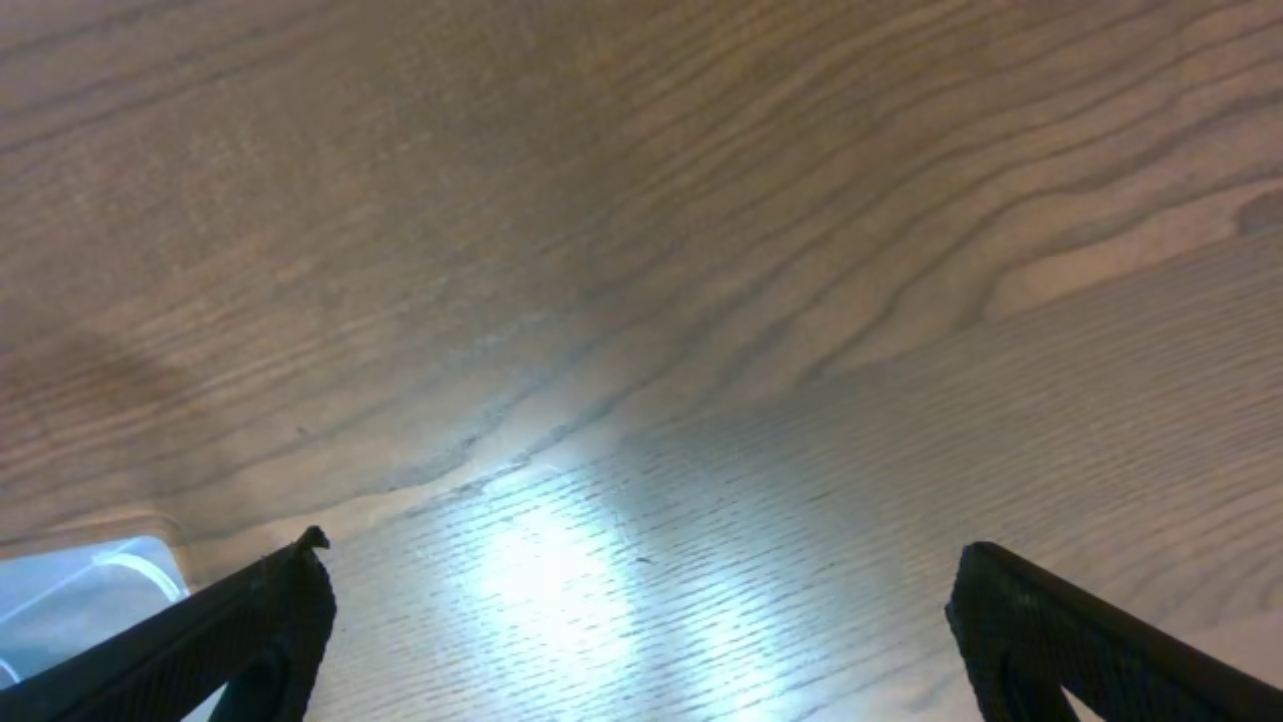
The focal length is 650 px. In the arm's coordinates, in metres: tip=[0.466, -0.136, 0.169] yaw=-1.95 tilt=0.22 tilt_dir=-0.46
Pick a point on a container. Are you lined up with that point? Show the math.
Container: at (81, 590)
Spot straight below the gripper: (631, 351)
Error right in the image: about -0.256 m
Error up in the image: about -0.115 m
Image right, in the arm's axes = (cos(yaw), sin(yaw)) = (cos(-1.95), sin(-1.95)) = (-0.370, -0.929)
Image up, in the arm's axes = (-sin(yaw), cos(yaw)) = (0.929, -0.370)
Move = error right * image right + error up * image up = -0.256 * (-0.370, -0.929) + (-0.115) * (0.929, -0.370) = (-0.012, 0.280) m
Goal = tip + move = (0.466, -0.136) + (-0.012, 0.280) = (0.454, 0.144) m
Distance to move = sqrt((-0.012)^2 + 0.280^2) = 0.280 m
Lined up (within 0.02 m)? 0.280 >= 0.02, so no
